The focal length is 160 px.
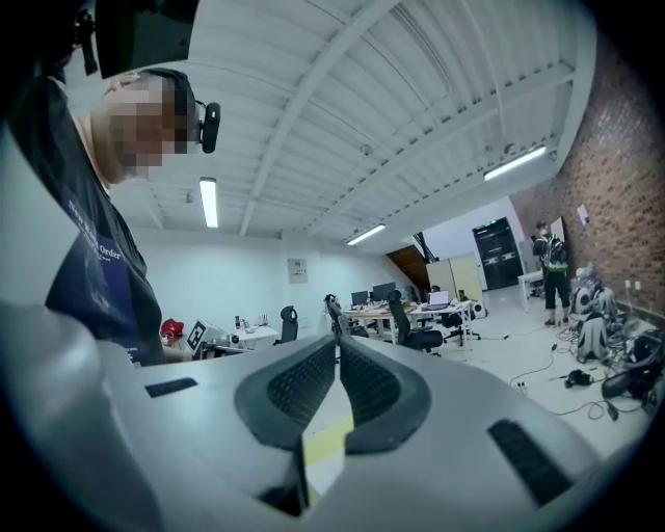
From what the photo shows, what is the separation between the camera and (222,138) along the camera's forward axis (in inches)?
50.22

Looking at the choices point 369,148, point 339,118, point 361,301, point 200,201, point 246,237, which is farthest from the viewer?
point 361,301

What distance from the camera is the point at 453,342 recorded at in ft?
7.182

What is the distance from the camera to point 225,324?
259.4 cm

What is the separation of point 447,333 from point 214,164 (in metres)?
4.894

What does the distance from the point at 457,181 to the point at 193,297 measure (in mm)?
5688

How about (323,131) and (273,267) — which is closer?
(323,131)

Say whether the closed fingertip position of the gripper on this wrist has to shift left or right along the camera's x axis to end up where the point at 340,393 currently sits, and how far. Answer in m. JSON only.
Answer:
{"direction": "right", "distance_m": 0.078}

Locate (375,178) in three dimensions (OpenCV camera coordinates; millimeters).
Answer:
(643, -1291, 2232)

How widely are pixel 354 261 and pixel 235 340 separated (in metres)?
4.668

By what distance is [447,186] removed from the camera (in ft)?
8.741

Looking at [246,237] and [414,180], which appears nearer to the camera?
[414,180]

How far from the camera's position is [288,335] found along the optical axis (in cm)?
154.2

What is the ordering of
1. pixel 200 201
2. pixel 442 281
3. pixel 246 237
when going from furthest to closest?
pixel 442 281
pixel 246 237
pixel 200 201

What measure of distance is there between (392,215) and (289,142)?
3021mm

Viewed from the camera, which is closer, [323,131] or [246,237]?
[323,131]

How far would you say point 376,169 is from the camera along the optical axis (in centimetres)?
220.1

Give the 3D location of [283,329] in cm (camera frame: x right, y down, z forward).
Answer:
(-60.4, 81.6, 171.8)

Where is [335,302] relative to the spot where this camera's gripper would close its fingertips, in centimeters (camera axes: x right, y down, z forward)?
(2.2, 68.3, 258.8)

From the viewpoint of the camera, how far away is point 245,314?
2864 mm

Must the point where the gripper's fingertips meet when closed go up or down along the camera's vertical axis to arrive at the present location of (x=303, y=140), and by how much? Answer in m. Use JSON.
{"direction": "up", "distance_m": 1.488}

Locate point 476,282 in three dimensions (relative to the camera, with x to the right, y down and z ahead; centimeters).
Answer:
(474.6, 70.5, 415.2)

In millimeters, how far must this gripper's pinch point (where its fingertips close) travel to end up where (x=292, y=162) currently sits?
2326

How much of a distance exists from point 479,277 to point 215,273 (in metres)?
7.352

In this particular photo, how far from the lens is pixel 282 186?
7.628 feet

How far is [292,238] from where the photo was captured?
12.600ft

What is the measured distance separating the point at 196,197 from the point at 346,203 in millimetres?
2619
